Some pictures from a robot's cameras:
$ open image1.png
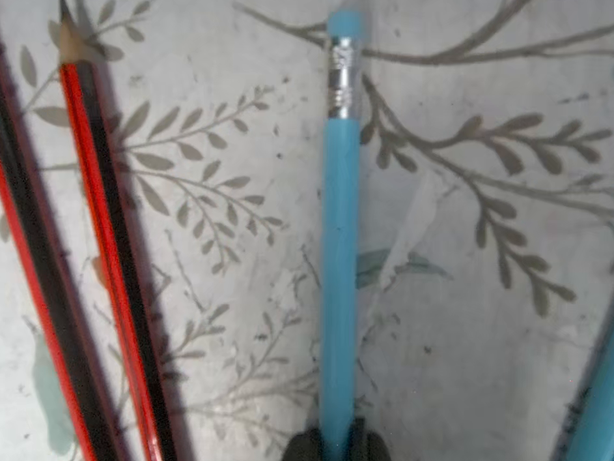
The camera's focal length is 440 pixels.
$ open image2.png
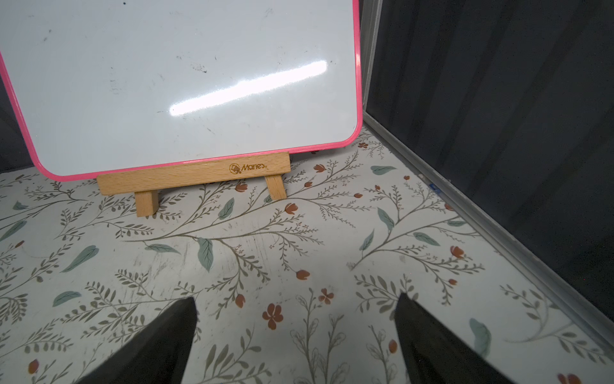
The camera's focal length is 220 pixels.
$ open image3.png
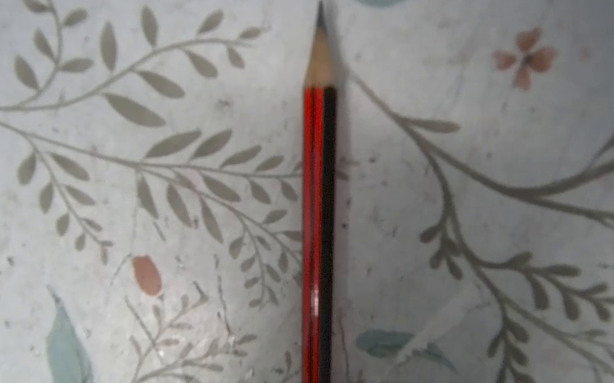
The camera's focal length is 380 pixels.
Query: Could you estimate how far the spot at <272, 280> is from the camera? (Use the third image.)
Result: About 0.087 metres.
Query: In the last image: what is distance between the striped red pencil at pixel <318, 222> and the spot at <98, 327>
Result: approx 0.060 metres
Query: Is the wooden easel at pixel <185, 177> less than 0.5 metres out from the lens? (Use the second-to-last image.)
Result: Yes.
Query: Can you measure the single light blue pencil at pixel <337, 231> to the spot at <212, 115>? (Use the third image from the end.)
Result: I'd say 0.036 metres.
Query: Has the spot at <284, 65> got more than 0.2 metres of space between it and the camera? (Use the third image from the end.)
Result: No.
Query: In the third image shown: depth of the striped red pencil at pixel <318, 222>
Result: The depth is 0.083 metres.
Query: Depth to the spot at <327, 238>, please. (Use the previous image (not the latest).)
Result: 0.213 metres from the camera.
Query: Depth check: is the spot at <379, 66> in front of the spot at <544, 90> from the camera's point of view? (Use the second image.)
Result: No.
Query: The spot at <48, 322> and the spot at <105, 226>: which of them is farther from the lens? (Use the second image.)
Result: The spot at <105, 226> is the more distant one.
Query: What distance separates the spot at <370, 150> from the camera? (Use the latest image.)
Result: Roughly 0.082 metres from the viewpoint.
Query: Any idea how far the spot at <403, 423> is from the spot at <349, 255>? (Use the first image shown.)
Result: Approximately 0.037 metres.
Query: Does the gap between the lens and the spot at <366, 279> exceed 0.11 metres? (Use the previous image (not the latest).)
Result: Yes.
